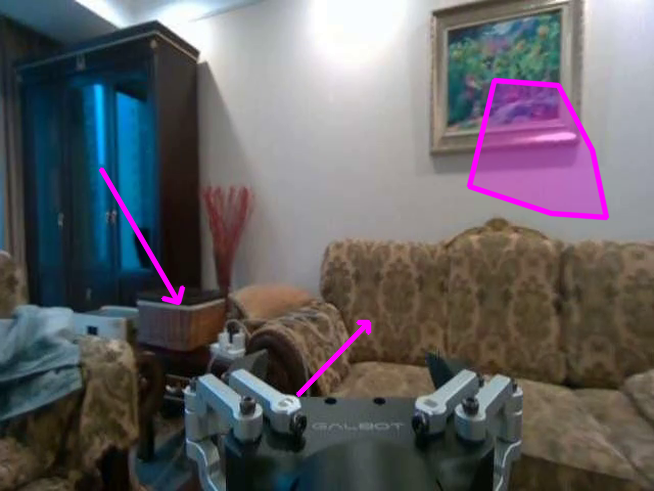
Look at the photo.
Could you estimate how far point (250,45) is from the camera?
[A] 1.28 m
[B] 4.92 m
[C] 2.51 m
C
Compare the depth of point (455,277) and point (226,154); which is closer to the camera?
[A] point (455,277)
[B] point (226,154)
A
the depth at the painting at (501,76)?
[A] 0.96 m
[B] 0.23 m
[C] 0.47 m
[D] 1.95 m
D
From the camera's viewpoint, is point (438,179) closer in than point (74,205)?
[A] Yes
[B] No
A
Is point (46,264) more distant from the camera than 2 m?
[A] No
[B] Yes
B
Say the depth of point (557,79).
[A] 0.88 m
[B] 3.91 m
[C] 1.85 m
C
